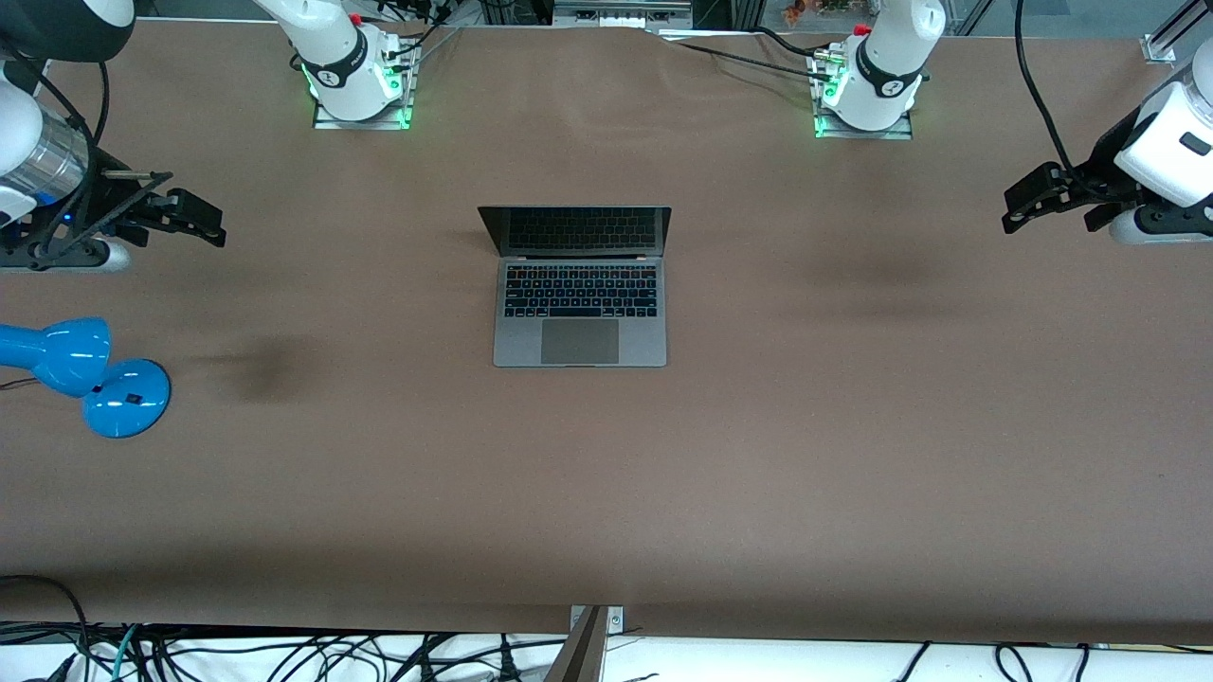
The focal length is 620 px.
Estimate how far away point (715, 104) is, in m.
1.255
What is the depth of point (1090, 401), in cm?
107.4
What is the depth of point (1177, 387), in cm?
108.6
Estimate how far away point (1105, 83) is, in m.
1.293
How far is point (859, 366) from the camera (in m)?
1.089
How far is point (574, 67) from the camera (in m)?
1.285
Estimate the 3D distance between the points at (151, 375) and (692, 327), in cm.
94.9
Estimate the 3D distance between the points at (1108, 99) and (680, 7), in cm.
137.0
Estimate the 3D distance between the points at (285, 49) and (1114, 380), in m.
1.725
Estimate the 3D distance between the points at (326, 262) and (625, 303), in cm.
56.6
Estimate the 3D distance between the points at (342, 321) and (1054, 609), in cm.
127.2
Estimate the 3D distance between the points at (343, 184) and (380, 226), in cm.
12.6
